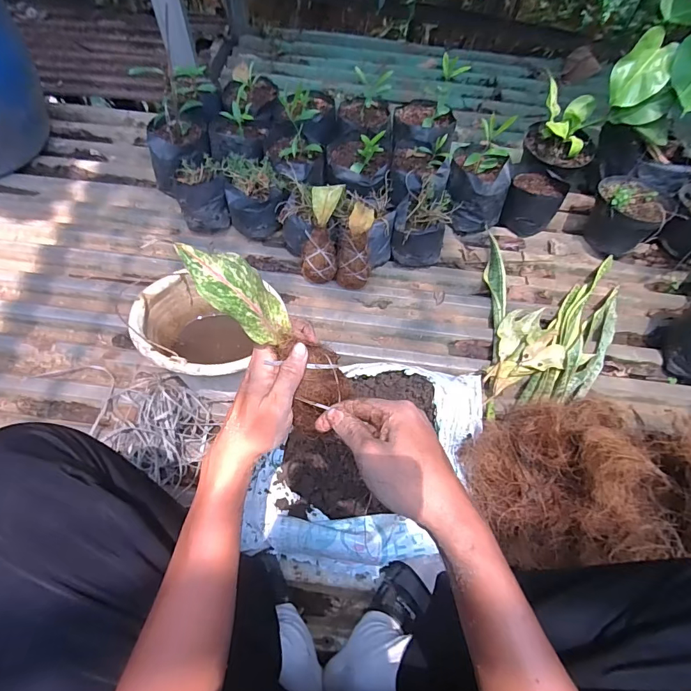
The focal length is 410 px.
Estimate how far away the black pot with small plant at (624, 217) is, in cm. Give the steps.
Endpoints: (587, 218), (666, 218)
Actual size ≈ 19.8 cm
Size in pixels = 666 - 587 = 79 px
Depth = focal length * actual size / size in pixels = 410 * 19.8 / 79 = 102.8 cm
